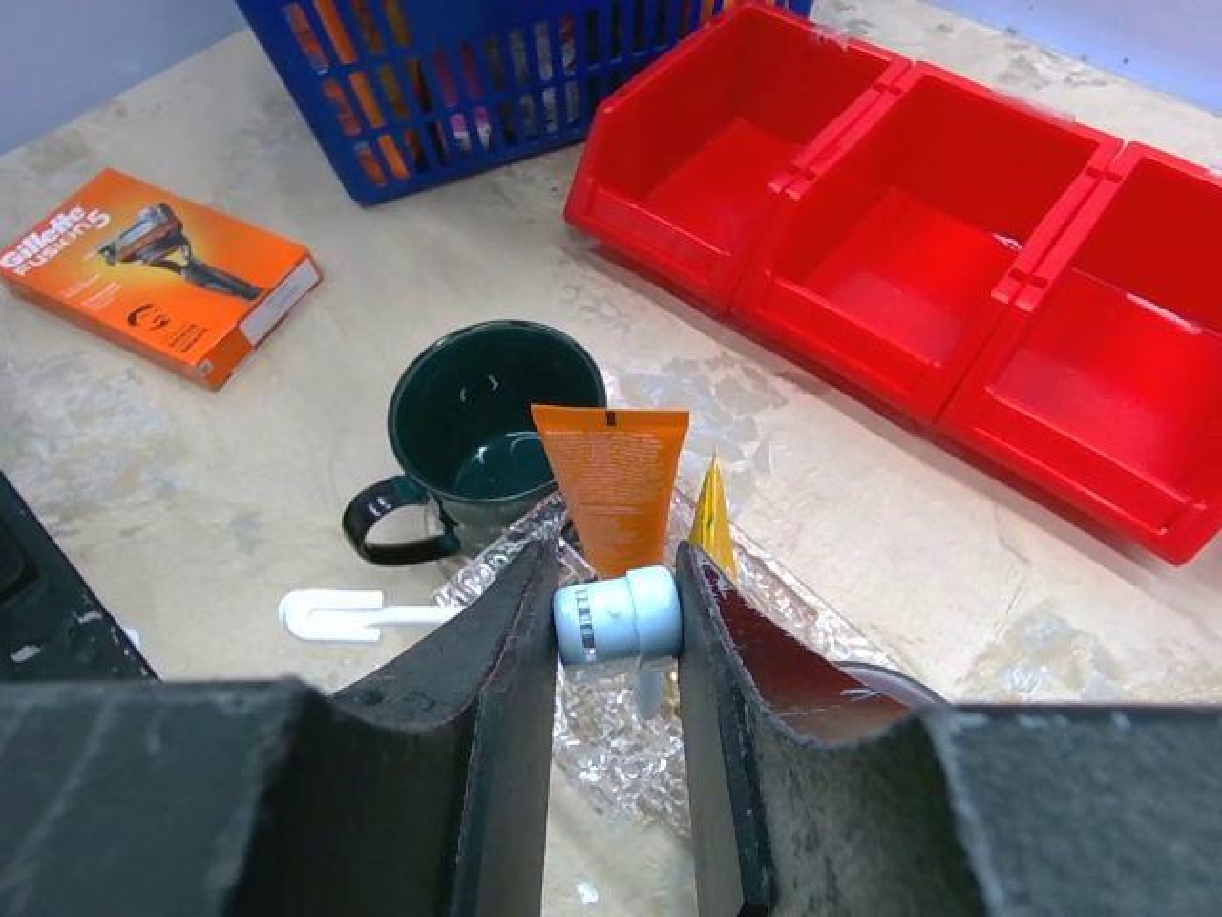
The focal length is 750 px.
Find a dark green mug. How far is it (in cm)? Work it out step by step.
Position in the image: (464, 440)
Endpoints: (398, 565), (542, 326)
Size in the image = sqrt((542 - 398)^2 + (565 - 326)^2) = 279 px
Physical size ≈ 12.2 cm
Depth = focal length * physical size / size in the image = 750 * 12.2 / 279 = 32.8 cm
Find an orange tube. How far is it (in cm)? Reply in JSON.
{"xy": [613, 457], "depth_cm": 23.2}
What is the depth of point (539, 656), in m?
0.103
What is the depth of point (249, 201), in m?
0.504
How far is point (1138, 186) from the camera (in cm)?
38.5
